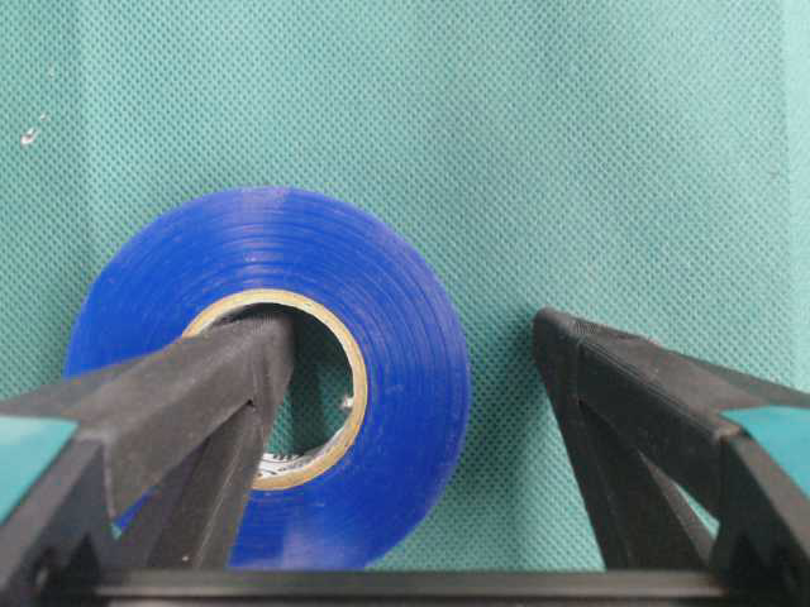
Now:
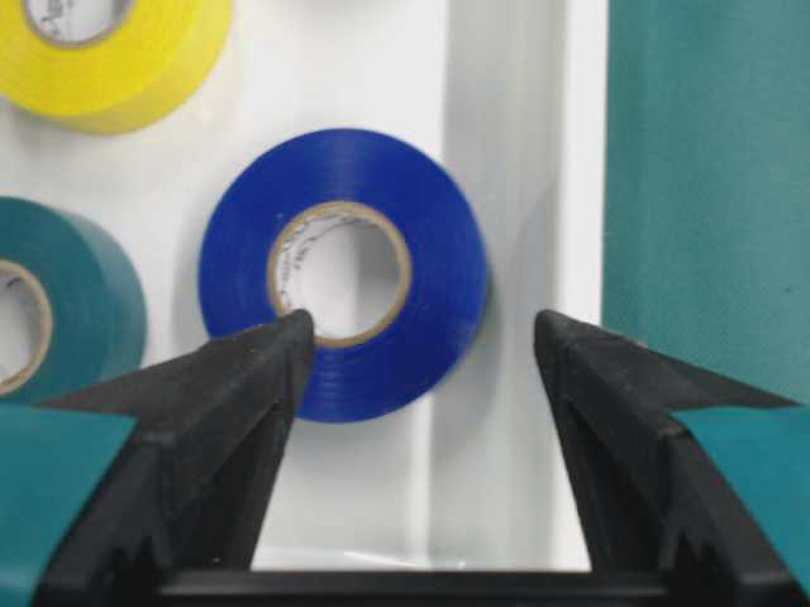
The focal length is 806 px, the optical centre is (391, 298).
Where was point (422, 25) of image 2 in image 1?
out of view
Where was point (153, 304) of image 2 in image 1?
out of view
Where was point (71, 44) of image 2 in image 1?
out of view
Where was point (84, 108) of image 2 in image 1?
out of view
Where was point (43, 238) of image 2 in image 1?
out of view
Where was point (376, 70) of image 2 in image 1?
out of view
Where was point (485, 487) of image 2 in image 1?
out of view
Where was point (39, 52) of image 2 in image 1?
out of view
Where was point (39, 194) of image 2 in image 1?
out of view
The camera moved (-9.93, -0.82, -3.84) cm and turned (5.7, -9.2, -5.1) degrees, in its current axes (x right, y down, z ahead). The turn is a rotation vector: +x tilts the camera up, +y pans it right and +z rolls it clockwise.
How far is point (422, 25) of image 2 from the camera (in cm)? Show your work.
Same point in image 1: out of view, so can't triangulate
Estimated depth ≈ 22.9 cm
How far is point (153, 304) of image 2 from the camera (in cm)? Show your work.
Same point in image 1: out of view, so can't triangulate
Estimated depth ≈ 23.3 cm
